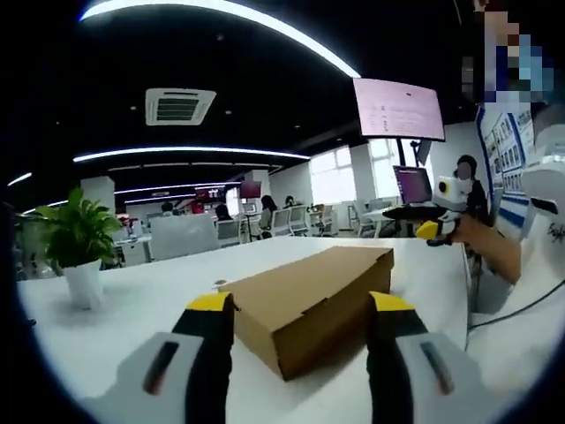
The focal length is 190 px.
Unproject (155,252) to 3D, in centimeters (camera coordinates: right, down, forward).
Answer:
(-84.4, 22.6, 86.8)

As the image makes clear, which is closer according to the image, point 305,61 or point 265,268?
point 265,268

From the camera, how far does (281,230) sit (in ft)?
11.114

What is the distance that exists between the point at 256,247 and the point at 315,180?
5396mm

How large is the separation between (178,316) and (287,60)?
104.66 inches

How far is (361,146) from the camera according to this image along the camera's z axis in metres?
4.968

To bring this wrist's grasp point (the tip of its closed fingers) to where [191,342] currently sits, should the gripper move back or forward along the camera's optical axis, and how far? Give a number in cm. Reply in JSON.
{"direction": "back", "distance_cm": 7.0}

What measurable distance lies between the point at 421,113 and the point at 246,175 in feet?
18.604

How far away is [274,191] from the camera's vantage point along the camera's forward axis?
6944 mm

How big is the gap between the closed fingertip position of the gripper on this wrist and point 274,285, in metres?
0.148

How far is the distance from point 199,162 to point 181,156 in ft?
2.202

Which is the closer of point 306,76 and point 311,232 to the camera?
point 306,76

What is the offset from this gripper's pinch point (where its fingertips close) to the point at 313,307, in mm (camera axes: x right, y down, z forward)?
(22, 52, 62)

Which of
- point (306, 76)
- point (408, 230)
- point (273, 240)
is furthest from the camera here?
point (306, 76)

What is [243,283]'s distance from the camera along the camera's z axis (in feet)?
0.896

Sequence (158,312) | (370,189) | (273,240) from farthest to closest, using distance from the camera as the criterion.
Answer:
(370,189) → (273,240) → (158,312)

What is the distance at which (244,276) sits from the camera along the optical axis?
0.559 meters

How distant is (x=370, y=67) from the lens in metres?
1.827

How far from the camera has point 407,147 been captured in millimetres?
4087

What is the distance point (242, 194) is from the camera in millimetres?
3715

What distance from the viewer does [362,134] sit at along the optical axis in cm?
85.3

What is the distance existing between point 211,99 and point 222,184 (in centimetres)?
434.6

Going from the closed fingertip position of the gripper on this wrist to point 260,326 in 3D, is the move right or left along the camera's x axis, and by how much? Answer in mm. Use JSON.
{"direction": "left", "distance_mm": 33}

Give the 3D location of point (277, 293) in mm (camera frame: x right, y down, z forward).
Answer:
(-24, 105, 231)

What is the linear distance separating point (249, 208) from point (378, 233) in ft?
8.952

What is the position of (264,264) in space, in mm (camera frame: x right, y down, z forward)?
(-120, 190, 684)
